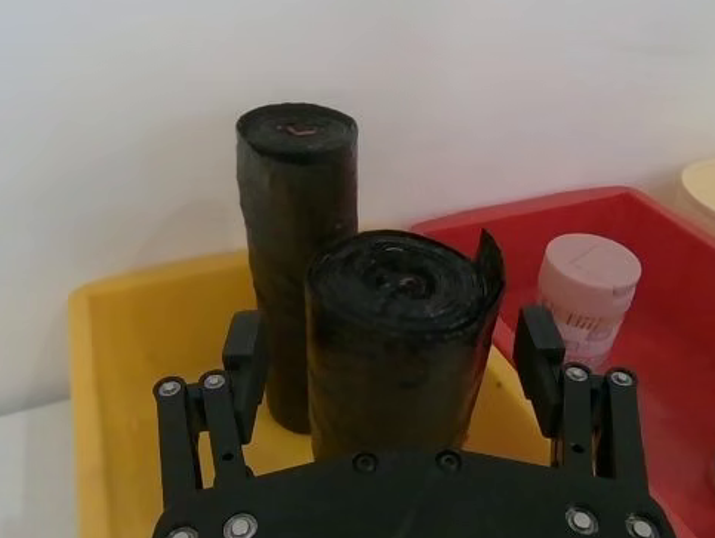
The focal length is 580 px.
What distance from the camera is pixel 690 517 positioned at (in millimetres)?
279

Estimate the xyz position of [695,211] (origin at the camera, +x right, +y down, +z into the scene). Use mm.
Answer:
(234, -40, 395)

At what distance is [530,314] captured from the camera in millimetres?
167

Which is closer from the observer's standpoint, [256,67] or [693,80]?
[256,67]

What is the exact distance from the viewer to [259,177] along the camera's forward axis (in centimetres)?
22.5

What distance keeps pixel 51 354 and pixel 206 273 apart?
96 millimetres

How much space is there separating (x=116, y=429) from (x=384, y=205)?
0.188 m

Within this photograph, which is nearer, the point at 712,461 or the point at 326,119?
the point at 326,119

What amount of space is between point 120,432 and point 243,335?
0.143 m

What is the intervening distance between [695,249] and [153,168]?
0.330 m

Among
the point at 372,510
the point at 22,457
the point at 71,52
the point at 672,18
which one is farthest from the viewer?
the point at 672,18

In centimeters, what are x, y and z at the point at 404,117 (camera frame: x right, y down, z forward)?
(2.6, -8.3, 32.0)

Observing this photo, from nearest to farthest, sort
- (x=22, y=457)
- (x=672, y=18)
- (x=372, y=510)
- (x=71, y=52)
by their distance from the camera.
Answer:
(x=372, y=510), (x=71, y=52), (x=22, y=457), (x=672, y=18)

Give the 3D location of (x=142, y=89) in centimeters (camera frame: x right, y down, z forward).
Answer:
(-9.5, -7.9, 26.1)

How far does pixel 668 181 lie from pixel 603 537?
1.368 feet

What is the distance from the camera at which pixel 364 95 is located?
0.304 metres

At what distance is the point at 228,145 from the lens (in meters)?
0.293

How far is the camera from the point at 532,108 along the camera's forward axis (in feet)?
1.153

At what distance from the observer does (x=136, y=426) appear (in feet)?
0.985

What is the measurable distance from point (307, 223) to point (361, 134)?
10.7 centimetres

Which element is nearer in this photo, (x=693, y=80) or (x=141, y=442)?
(x=141, y=442)

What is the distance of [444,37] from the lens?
301 millimetres

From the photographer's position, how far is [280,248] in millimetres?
235
